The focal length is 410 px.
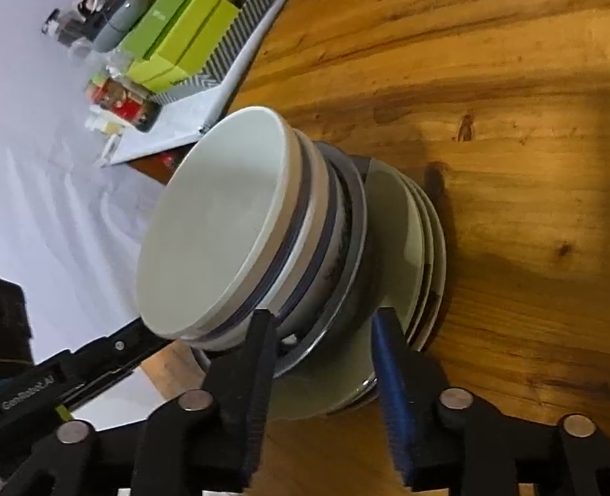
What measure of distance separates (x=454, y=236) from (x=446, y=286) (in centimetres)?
2.6

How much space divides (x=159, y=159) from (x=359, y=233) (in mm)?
1114

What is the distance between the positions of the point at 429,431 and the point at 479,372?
4.08 inches

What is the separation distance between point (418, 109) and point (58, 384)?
26.3cm

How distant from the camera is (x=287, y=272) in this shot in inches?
5.67

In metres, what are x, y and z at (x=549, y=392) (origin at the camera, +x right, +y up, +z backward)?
(0.097, -0.060, -0.136)

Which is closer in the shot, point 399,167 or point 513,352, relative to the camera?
point 513,352

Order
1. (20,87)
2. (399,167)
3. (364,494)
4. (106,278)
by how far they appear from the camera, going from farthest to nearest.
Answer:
(106,278) → (20,87) → (399,167) → (364,494)

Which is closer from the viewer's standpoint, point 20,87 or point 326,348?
point 326,348

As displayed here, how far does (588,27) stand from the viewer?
0.552ft

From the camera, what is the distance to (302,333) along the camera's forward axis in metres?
0.160

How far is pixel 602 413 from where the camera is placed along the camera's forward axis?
0.382ft

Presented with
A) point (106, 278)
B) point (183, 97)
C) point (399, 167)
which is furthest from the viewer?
point (106, 278)

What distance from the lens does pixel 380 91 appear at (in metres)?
0.284

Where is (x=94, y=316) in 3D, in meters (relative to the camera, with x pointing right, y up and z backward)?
(-0.657, -0.225, -1.153)

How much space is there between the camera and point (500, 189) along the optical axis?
0.186 m

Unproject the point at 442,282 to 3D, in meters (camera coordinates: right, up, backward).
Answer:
(0.062, -0.016, -0.178)

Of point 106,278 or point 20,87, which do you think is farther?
point 106,278

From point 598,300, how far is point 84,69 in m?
1.285

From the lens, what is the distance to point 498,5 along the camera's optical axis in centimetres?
22.5

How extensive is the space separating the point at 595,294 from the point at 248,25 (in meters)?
0.595

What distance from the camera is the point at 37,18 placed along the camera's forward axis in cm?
87.1

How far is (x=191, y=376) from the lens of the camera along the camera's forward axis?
323 millimetres
